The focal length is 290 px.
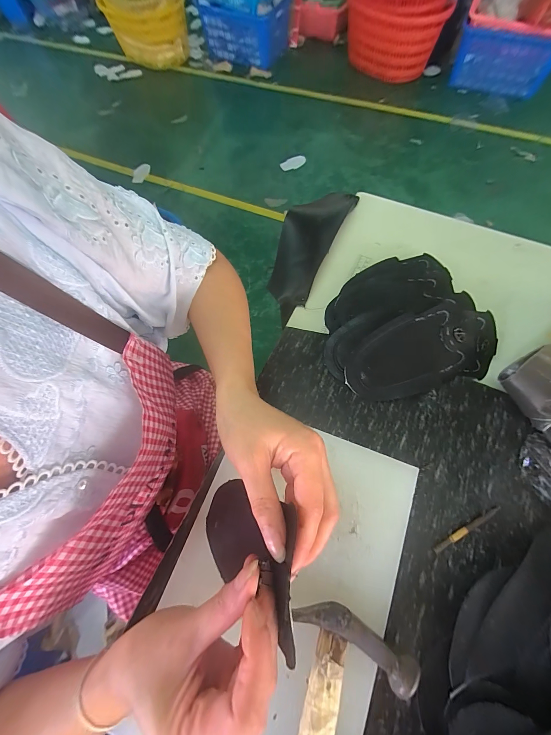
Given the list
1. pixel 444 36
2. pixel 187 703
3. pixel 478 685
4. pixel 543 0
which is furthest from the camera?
pixel 444 36

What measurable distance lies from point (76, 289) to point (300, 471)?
19.5 cm

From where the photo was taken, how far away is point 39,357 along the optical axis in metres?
0.19

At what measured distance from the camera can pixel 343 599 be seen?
26.3 centimetres

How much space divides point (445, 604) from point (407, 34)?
247.7 cm

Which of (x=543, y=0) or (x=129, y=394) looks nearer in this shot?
(x=129, y=394)

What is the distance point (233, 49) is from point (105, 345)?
87.29 inches

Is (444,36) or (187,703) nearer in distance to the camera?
(187,703)

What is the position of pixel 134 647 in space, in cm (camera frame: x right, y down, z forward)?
(-8.7, 17.3, 18.0)

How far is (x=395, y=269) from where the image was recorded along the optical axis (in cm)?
40.5

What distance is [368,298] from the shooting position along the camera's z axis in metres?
0.38

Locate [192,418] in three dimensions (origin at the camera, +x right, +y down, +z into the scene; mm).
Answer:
(-128, 78, 444)

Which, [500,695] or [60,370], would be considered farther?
[500,695]

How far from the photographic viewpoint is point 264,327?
4.170 ft

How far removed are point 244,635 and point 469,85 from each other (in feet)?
8.67

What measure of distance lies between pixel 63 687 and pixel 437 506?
346mm

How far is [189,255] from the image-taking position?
30.2 centimetres

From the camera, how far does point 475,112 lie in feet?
5.59

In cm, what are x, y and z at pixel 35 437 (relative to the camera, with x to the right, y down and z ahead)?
(-15.7, 4.6, 18.9)

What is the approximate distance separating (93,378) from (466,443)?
0.38 metres

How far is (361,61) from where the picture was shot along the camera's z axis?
63.25 inches

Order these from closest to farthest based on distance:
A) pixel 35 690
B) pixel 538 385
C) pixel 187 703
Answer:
pixel 187 703 < pixel 35 690 < pixel 538 385

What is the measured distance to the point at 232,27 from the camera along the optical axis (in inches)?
55.77
